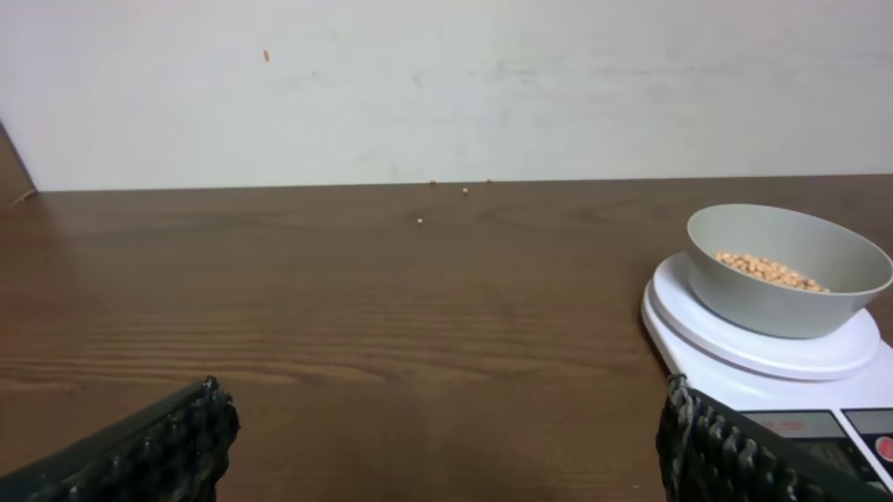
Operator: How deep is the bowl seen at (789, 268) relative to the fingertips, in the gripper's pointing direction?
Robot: About 234mm, forward only.
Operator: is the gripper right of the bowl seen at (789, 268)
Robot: no
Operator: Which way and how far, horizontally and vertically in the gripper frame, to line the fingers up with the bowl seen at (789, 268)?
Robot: Shift 260mm to the right and 91mm down.
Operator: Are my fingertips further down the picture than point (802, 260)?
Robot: Yes.
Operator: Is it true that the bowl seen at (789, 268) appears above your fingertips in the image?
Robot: Yes.
